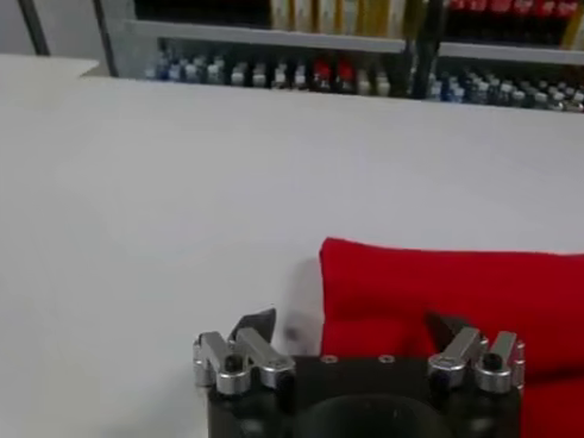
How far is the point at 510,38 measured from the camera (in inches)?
48.37

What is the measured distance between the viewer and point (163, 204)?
368 millimetres

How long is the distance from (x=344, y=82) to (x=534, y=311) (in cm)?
119.5

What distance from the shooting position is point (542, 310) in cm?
25.7

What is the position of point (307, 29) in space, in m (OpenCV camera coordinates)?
(0.052, -0.599, 1.247)

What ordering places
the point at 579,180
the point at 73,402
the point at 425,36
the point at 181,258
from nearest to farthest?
the point at 73,402
the point at 181,258
the point at 579,180
the point at 425,36

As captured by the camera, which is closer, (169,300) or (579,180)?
(169,300)

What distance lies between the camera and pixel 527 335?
24.8 centimetres

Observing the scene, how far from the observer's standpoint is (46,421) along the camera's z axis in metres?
0.216

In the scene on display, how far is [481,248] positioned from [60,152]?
0.431 metres

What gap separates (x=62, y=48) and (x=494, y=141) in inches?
82.38

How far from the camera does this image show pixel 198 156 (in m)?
0.436

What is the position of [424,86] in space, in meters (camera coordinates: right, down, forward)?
(0.425, -0.425, 1.230)

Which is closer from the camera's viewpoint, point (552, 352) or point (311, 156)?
point (552, 352)

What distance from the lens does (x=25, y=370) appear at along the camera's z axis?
0.784 ft

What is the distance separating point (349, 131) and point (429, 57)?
0.866m

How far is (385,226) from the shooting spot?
346mm

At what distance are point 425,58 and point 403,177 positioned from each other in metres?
0.938

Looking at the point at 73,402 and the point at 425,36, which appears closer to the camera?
the point at 73,402

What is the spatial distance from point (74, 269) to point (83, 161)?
0.535 feet

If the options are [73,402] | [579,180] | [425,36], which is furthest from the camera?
[425,36]

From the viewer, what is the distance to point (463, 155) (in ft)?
1.483

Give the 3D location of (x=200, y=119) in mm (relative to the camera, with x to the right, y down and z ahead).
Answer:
(-113, -124, 506)
